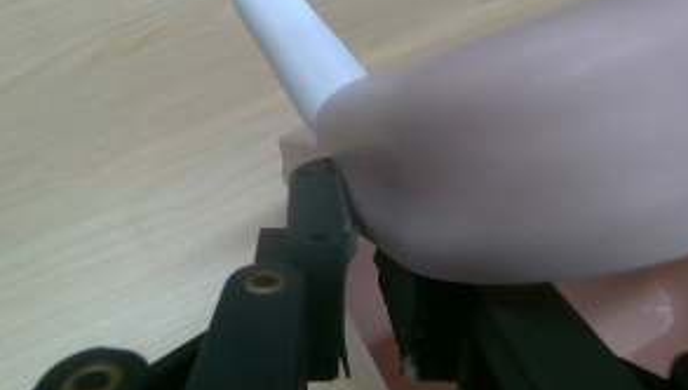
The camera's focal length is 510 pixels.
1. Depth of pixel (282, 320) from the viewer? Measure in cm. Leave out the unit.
6.5
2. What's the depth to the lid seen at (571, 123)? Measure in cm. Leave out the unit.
6.2
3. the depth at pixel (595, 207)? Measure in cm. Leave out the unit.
6.5
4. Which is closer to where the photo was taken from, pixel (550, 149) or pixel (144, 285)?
pixel (550, 149)
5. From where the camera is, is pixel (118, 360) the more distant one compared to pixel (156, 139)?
no
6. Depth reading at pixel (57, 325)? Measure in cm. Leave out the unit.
29.4
